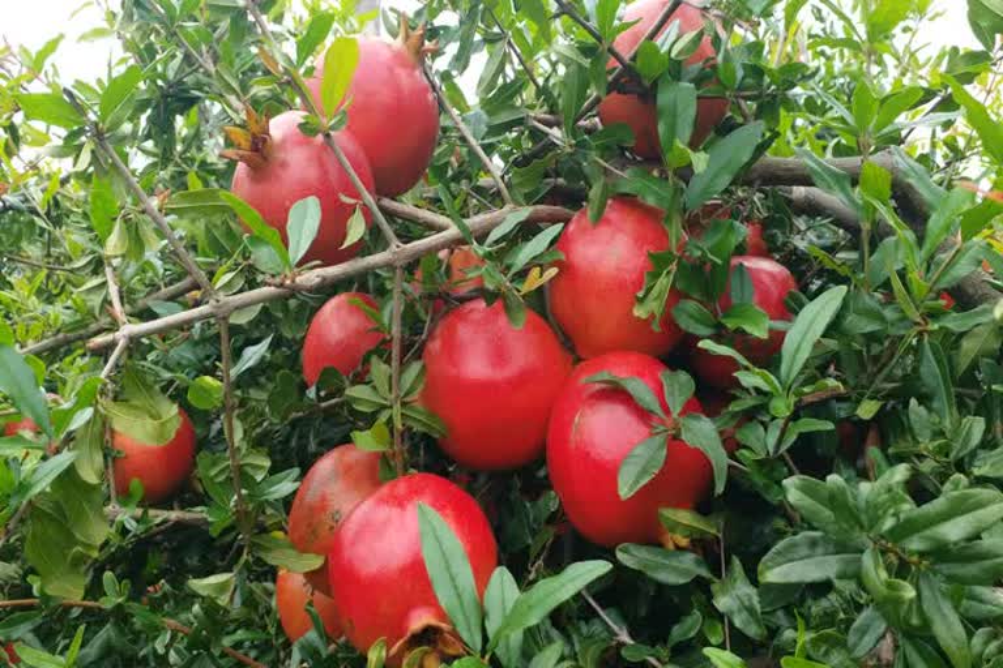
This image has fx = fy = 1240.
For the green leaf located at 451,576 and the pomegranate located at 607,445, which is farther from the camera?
The pomegranate
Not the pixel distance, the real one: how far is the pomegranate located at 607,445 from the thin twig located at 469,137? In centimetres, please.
About 20.8 centimetres
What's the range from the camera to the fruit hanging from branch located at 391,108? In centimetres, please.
About 72.4 centimetres
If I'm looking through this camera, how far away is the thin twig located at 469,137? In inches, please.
About 28.4 inches
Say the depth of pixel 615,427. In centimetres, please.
About 62.9 centimetres
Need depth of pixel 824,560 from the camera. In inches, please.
About 20.3 inches
